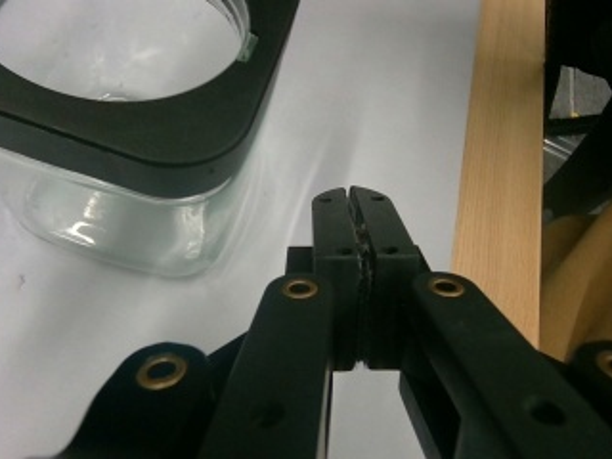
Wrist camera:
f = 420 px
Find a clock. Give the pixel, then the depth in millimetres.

Not found

